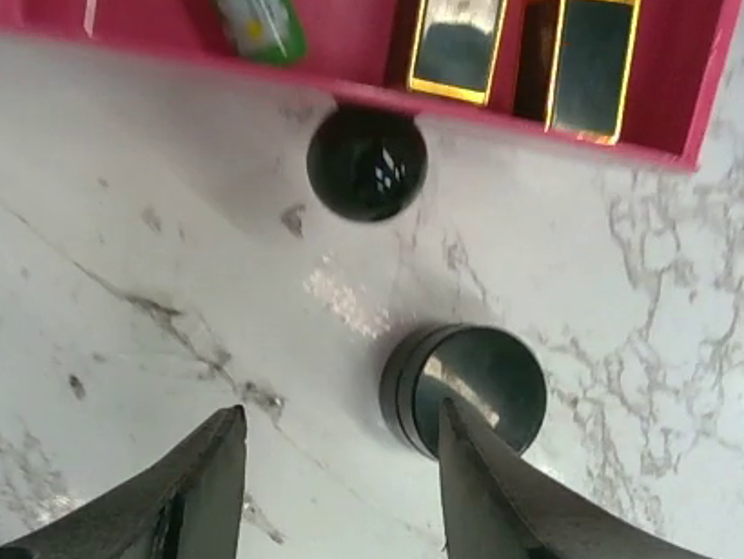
What's the distance to the black knob at 369,151 from the camera position, in mm? No need to be exact. Number only.
169

Give your best guess for how wide the black knob at 369,151 is. Answer in mm. No need to be exact. Number only.
29

